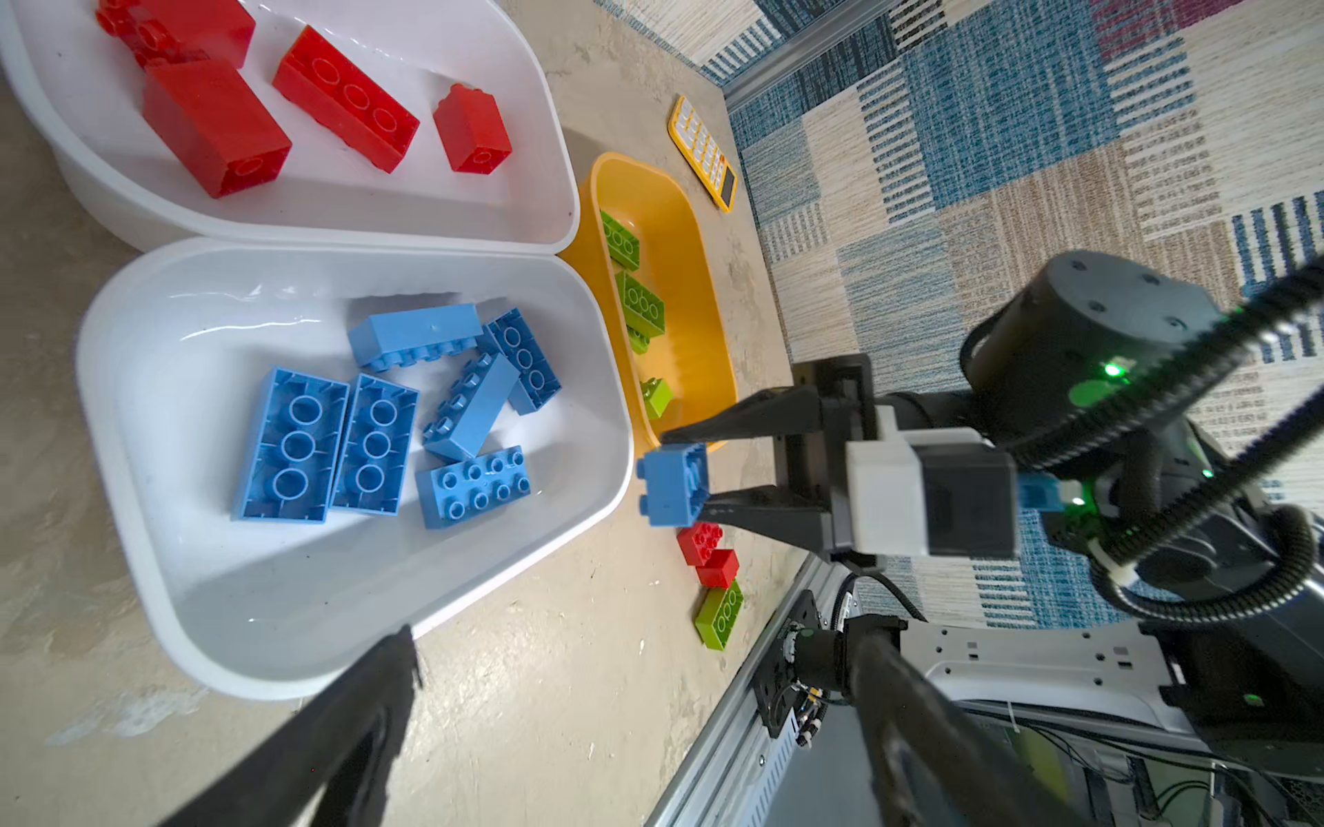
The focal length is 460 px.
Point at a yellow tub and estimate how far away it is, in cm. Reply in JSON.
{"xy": [627, 187], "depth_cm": 42.8}
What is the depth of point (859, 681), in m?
0.093
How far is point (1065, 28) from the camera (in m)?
0.562
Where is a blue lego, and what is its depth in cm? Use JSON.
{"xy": [296, 426], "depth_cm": 21.3}
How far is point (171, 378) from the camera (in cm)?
19.6
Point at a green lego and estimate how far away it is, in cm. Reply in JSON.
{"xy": [724, 601], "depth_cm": 46.6}
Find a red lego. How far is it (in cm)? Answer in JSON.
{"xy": [328, 87], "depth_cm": 24.8}
